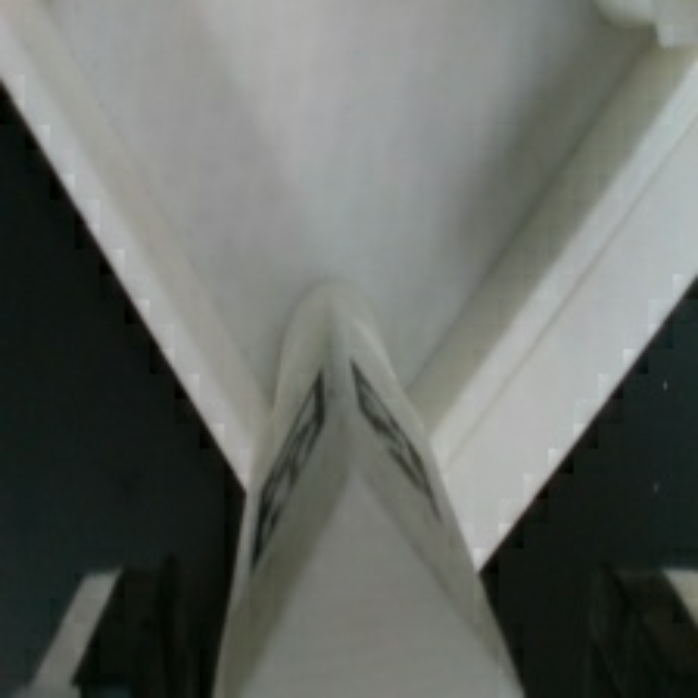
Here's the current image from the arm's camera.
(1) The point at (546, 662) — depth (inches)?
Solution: 7.2
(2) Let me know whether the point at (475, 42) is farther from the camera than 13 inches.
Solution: no
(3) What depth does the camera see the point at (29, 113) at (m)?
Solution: 0.113
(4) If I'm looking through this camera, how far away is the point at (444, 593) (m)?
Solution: 0.064
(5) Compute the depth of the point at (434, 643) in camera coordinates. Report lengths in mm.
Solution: 64
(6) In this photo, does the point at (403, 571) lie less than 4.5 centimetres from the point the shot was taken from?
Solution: no
